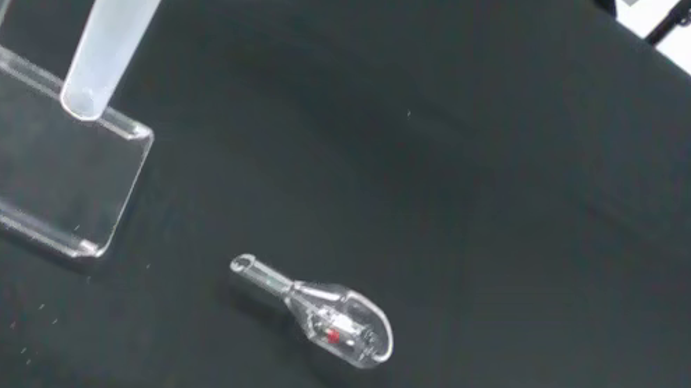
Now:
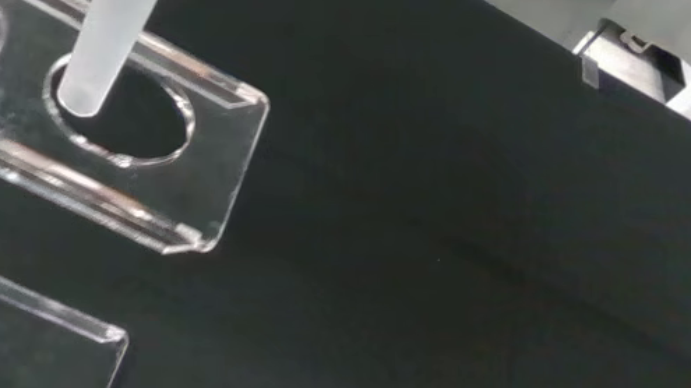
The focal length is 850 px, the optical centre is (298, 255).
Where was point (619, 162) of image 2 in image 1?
[563, 53]
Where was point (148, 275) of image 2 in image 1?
[166, 89]
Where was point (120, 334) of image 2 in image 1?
[146, 132]
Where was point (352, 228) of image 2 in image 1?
[337, 75]
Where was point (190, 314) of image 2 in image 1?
[202, 126]
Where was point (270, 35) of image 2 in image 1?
out of view
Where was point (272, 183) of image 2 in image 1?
[269, 28]
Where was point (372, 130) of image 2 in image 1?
out of view
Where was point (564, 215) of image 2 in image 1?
[515, 90]
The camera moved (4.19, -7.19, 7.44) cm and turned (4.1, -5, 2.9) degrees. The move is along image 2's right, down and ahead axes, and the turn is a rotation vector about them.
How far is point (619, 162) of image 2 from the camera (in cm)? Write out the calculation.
Same point in image 1: (563, 53)
Lens distortion: small
With the camera's turn undone = (563, 53) rotated by (-4.1, 5, -2.9) degrees = (633, 96)
Shift in y = 96 - 162 = -66 px
Pixels from centre = 96 - 255 = -159 px
Depth = (focal length × move down - pixels from centre × move ahead) / shift = (850 × (-7.19) - (-159) × 7.44) / (-66) = (-6111.5 - (-1182.96)) / (-66) = -4928.54 / (-66) = 74.7 cm
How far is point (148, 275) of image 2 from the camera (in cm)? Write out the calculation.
Same point in image 1: (166, 89)
Lens distortion: small
With the camera's turn undone = (166, 89) rotated by (-4.1, 5, -2.9) degrees = (236, 158)
Shift in y = 158 - 275 = -117 px
Pixels from centre = 158 - 255 = -97 px
Depth = (focal length × move down - pixels from centre × move ahead) / shift = (850 × (-7.19) - (-97) × 7.44) / (-117) = (-6111.5 - (-721.68)) / (-117) = -5389.82 / (-117) = 46.1 cm
